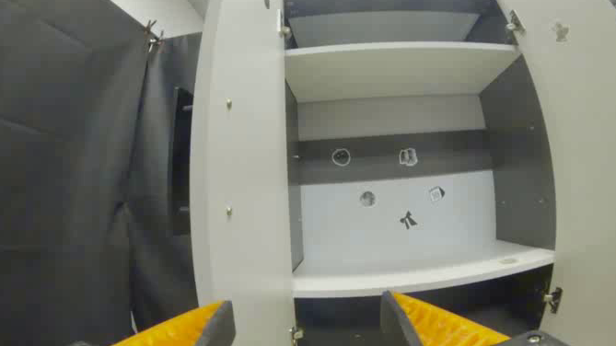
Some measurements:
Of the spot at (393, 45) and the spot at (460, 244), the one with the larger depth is the spot at (460, 244).
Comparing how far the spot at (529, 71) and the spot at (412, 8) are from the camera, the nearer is the spot at (529, 71).
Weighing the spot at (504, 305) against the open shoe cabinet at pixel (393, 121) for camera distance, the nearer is the spot at (504, 305).
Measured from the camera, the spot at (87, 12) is 101.3 centimetres away.
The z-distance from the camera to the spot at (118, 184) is 126.2 centimetres.
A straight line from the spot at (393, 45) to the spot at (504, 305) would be 77.7 centimetres long.
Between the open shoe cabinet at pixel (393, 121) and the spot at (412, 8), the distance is 39.1 centimetres.
